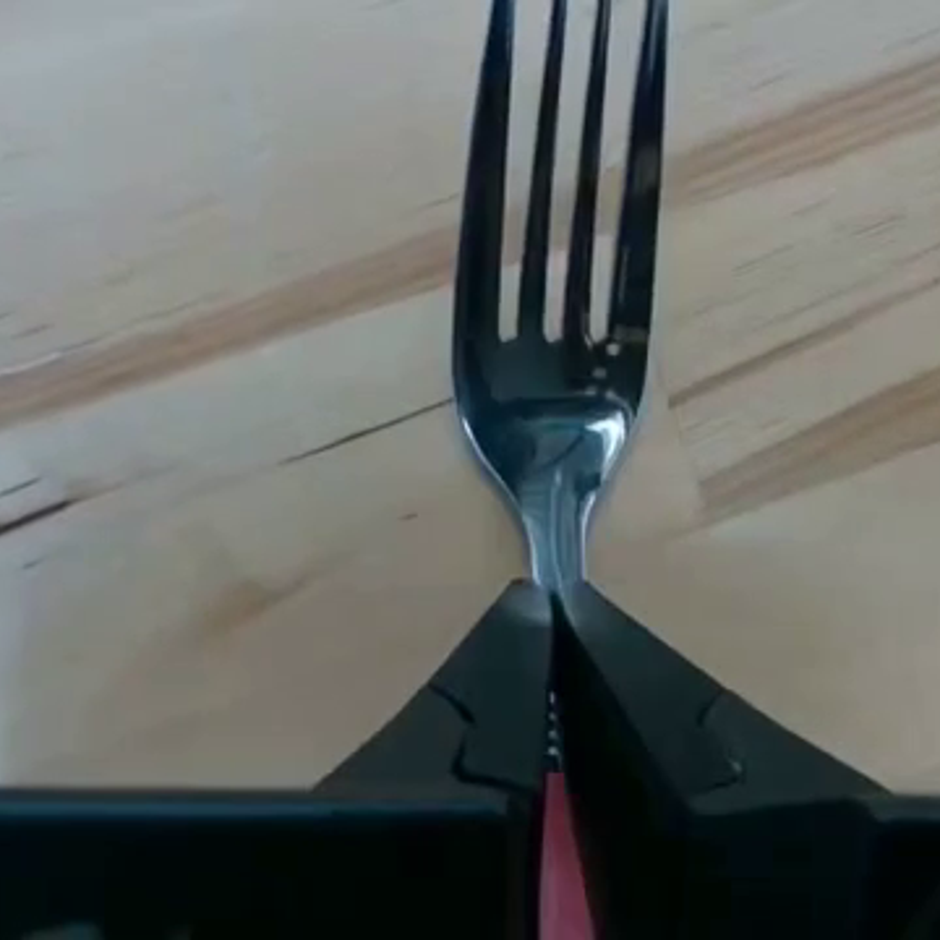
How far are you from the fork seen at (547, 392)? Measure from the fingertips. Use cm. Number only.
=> 3.1
